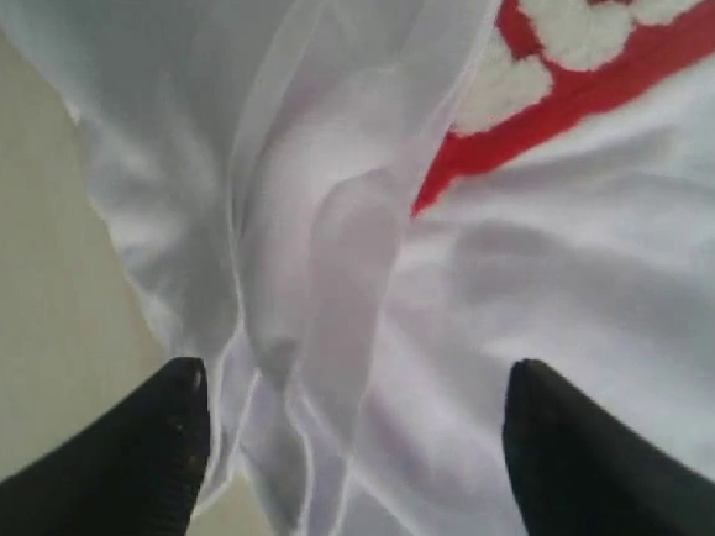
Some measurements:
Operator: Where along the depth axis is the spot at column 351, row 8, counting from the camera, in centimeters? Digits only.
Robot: 15.5
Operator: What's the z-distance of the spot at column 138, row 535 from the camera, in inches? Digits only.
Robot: 3.4
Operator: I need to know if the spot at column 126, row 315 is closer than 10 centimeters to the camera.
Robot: No
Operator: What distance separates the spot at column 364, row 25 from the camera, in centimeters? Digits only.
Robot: 15.5
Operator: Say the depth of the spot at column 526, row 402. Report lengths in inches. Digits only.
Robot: 4.2
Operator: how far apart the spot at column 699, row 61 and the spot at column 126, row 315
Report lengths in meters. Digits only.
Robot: 0.177
